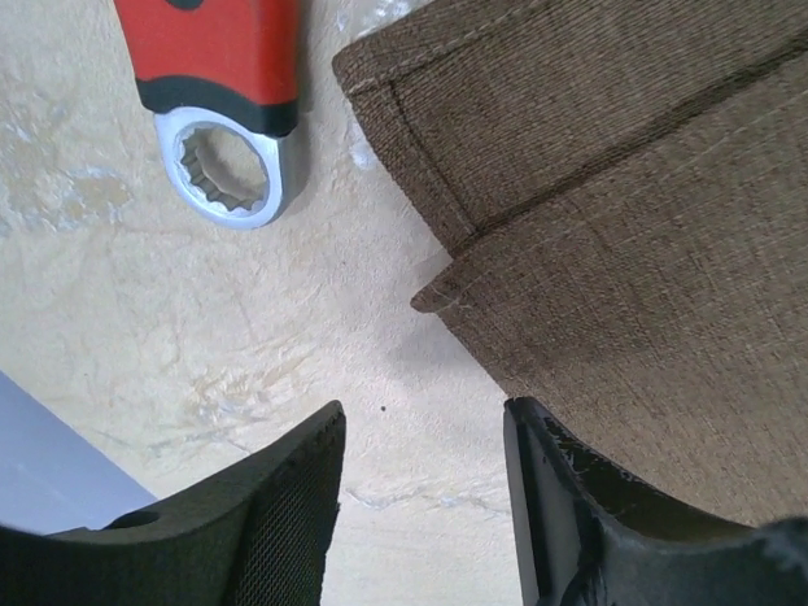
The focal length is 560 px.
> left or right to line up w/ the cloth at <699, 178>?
right
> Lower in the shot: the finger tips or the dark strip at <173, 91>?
the finger tips
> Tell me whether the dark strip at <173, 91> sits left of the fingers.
yes
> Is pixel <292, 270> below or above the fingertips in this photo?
above
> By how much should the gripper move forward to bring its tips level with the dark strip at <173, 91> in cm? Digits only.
2.8
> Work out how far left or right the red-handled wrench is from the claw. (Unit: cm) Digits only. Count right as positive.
-4.0
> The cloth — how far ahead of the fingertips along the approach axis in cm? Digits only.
1.9
